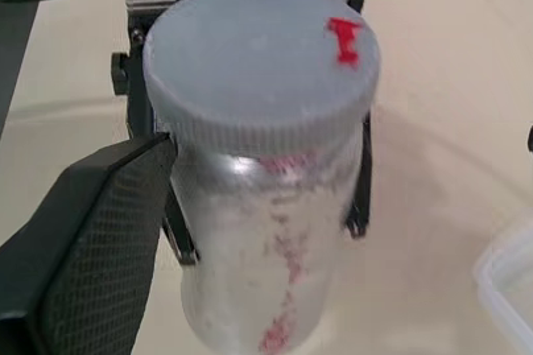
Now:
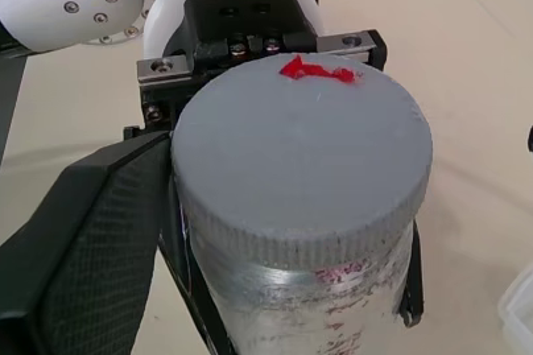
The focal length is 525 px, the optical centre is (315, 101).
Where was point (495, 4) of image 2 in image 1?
out of view
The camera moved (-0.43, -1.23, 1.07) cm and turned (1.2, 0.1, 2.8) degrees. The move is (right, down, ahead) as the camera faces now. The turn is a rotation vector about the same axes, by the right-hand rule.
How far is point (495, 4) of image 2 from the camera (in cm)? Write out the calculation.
Match in image 1: out of view, so can't triangulate
Depth ~ 50.2 cm
